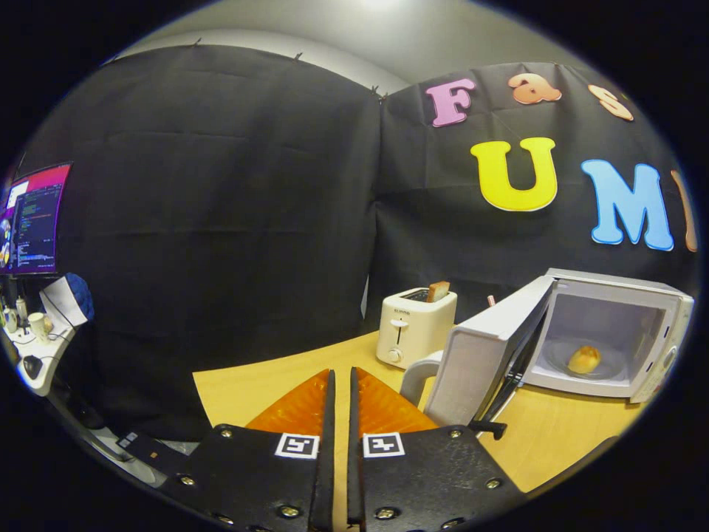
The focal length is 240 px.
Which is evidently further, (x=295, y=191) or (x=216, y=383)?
(x=295, y=191)

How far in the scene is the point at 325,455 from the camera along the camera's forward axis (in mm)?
58

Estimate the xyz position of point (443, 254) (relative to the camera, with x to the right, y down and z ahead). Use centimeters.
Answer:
(31.4, -4.8, 81.5)

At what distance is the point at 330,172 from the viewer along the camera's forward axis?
34.22 inches

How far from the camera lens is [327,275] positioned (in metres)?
0.906

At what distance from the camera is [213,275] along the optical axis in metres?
0.661

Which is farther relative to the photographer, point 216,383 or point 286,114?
point 286,114

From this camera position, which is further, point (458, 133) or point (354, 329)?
point (354, 329)

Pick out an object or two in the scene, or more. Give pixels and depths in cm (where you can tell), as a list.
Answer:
- white microwave (661, 325)
- lit monitor (33, 219)
- white toaster (418, 325): 41.6 cm
- small golden bun (583, 360)
- wooden table (555, 436)

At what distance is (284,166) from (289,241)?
1.012 feet

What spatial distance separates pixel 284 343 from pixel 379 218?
0.709 meters

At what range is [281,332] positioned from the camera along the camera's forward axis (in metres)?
0.811

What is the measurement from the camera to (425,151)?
855mm

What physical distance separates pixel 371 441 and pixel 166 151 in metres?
0.891

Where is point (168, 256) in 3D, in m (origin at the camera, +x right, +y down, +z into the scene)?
(-0.554, -0.039, 0.569)

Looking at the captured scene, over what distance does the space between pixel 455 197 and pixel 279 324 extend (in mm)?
806

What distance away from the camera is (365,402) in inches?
3.92

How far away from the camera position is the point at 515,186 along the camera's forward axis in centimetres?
59.8
